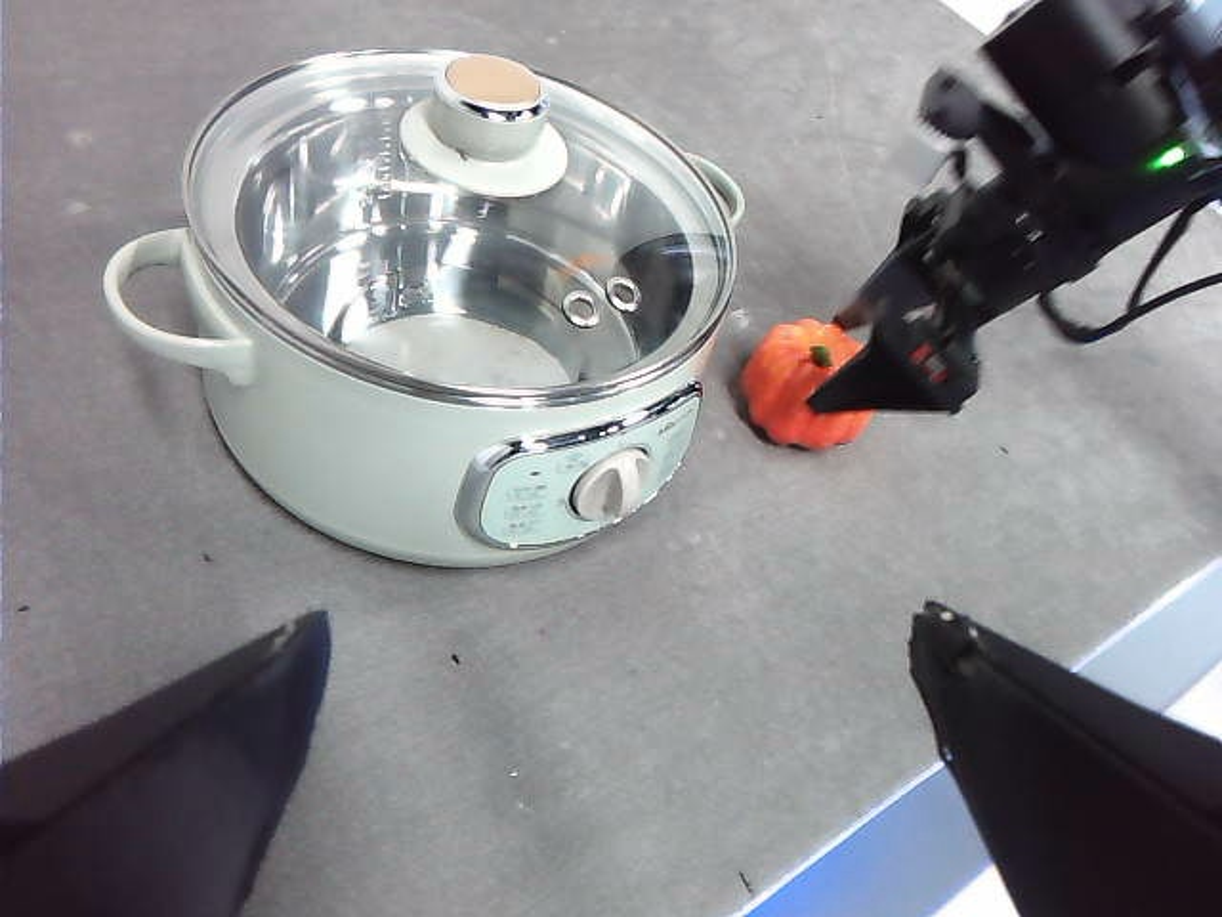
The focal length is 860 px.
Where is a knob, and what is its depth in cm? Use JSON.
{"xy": [608, 491], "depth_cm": 38.1}
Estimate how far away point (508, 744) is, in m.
0.386
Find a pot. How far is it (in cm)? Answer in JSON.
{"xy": [461, 276], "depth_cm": 50.6}
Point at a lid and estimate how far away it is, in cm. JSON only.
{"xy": [531, 253], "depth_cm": 49.3}
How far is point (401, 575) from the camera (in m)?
0.423
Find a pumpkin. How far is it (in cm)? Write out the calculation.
Pixel: (799, 354)
Endpoints: (793, 323), (814, 447)
Size in the image = sqrt((814 - 793)**2 + (447 - 323)**2) = 126 px
Physical size ~ 7.6 cm
Depth = focal length * physical size / size in the image = 860 * 7.6 / 126 = 51.9 cm
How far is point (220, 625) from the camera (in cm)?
38.8
